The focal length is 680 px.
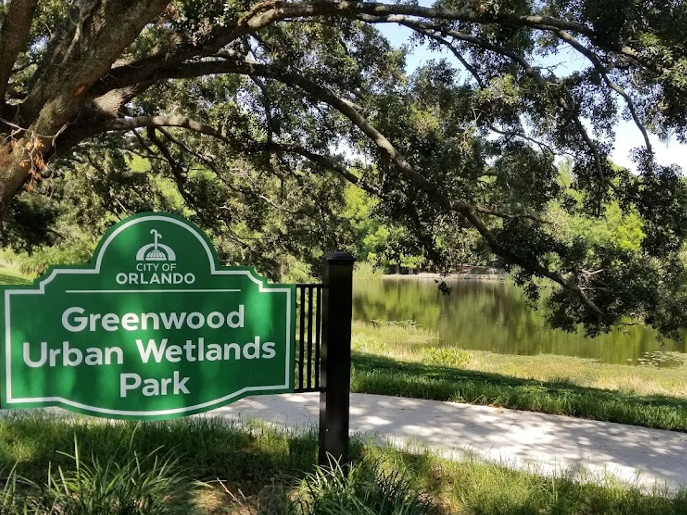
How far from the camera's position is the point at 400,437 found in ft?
17.8

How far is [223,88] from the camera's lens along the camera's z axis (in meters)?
13.2

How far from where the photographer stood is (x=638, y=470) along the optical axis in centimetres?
465

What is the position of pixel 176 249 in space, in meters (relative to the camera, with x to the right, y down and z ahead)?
(-0.85, -0.04, 3.54)

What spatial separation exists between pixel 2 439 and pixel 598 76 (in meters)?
7.57

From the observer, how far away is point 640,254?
9646 mm

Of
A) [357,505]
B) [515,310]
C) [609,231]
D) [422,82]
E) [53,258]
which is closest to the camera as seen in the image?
[357,505]

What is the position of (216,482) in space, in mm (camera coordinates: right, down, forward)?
(-758, 1343, 4066)

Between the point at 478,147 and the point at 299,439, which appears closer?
the point at 299,439

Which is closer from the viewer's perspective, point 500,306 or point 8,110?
point 8,110

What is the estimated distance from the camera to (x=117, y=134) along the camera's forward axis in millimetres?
13581

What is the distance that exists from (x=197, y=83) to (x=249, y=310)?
1060 centimetres

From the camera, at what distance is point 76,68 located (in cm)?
699

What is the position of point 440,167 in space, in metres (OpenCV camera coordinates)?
(1.27, -1.18, 8.99)

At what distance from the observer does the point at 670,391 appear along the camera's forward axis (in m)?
13.6

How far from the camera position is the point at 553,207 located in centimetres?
1231

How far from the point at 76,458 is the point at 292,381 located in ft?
3.77

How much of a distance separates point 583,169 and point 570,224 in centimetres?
491

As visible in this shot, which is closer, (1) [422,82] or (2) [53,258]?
(1) [422,82]

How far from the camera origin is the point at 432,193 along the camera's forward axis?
869 cm

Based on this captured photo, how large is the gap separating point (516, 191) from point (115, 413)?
8.02 m

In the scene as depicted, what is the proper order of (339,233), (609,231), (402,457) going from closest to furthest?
(402,457)
(339,233)
(609,231)

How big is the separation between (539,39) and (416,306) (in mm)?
26838
